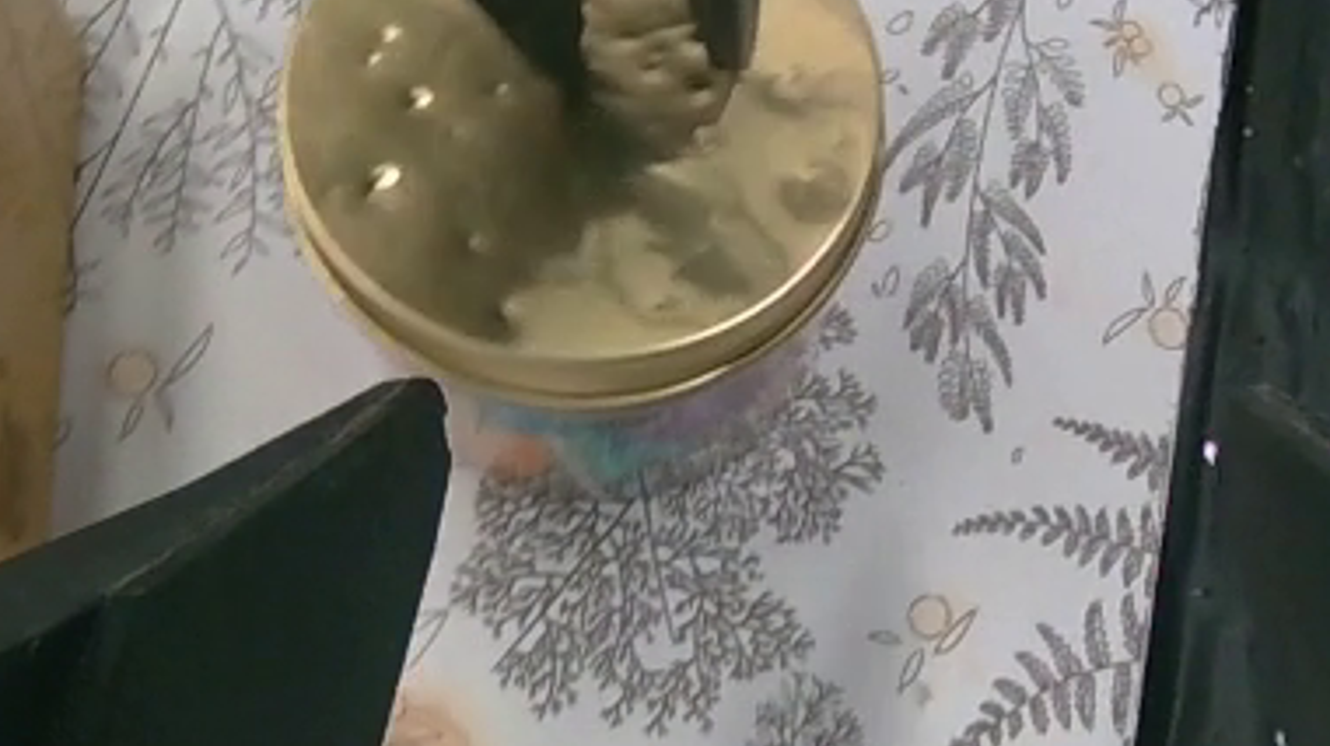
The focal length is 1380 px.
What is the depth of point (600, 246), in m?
0.176
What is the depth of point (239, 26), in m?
0.258
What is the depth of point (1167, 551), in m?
0.244
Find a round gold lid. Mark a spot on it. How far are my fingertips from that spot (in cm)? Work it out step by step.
Where the fingertips would meet: pixel (831, 417), depth ≈ 14.9 cm
Round gold lid: pixel (603, 253), depth ≈ 17.6 cm
Ahead = object depth - fingertip depth = 17.6 - 14.9 = 2.7 cm
Right of the fingertips ≈ -2.9 cm
Down from the fingertips ≈ -1.8 cm
Total distance = sqrt(ahead^2 + right^2 + down^2) = sqrt(2.7^2 + (-2.9)^2 + (-1.8)^2) = 4.4 cm
